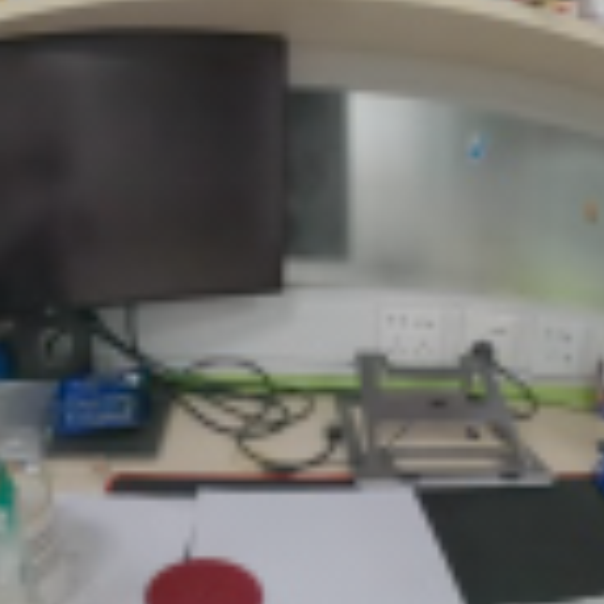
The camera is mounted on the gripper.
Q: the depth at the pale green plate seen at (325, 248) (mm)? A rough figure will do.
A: I'd need a view that shows the pale green plate, and this one doesn't.
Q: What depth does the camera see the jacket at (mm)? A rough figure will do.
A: The camera can't see the jacket from here.
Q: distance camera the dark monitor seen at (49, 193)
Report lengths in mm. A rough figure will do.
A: around 579 mm
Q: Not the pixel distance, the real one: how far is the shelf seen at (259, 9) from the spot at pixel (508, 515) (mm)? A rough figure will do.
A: around 549 mm
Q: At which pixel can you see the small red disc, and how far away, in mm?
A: (206, 587), 389 mm
